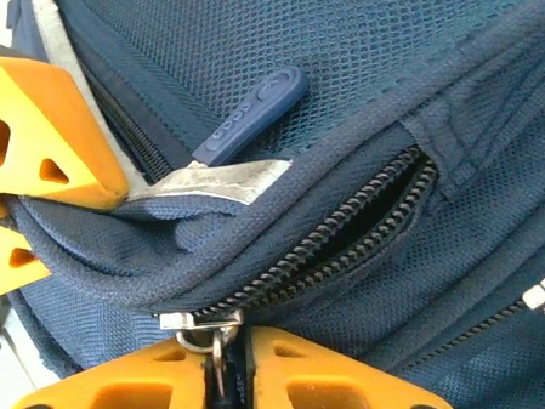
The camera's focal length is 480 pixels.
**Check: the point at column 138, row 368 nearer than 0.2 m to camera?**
Yes.

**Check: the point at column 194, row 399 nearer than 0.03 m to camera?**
No.

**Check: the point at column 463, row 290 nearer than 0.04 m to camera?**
No.

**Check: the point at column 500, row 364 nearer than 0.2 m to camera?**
Yes.

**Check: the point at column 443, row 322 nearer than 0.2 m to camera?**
Yes.

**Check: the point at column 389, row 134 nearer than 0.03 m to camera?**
No.

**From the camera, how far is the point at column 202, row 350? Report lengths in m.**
0.081 m.

